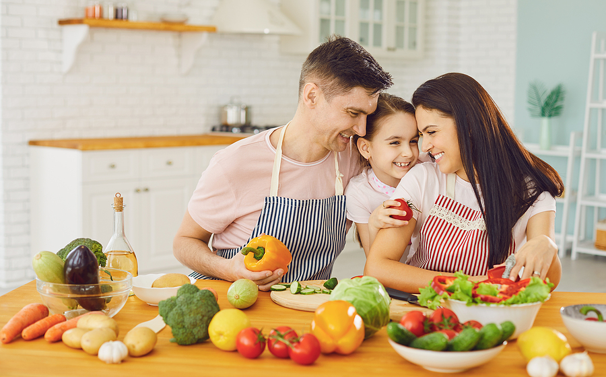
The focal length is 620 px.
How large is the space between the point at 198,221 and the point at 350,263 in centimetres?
338

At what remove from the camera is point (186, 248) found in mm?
2055

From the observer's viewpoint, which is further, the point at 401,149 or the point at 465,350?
the point at 401,149

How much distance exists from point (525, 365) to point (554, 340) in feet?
0.26

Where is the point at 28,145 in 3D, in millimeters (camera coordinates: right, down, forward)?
(-1998, -316, 4531)

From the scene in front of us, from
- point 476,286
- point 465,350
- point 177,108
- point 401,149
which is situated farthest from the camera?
point 177,108

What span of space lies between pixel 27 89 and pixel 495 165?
3.73 metres

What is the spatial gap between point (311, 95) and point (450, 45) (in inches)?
219

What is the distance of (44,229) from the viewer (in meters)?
4.55

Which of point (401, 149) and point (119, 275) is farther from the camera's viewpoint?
point (401, 149)

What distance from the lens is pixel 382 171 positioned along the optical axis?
7.20ft

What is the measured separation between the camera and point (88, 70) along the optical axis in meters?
4.81

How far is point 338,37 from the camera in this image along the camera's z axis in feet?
6.77

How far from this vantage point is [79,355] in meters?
1.24

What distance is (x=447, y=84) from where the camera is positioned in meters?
1.89

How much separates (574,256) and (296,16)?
337 cm

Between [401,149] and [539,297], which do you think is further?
[401,149]

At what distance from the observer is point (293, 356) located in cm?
119

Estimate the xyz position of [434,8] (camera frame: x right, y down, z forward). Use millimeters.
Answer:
(1520, -2080, 7188)

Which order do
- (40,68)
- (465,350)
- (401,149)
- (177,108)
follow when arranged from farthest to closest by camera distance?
(177,108) → (40,68) → (401,149) → (465,350)

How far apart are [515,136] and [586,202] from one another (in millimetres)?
4134

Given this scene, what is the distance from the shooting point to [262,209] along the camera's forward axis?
2018mm

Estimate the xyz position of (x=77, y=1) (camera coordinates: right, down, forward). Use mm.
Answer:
(-1693, -1405, 4680)
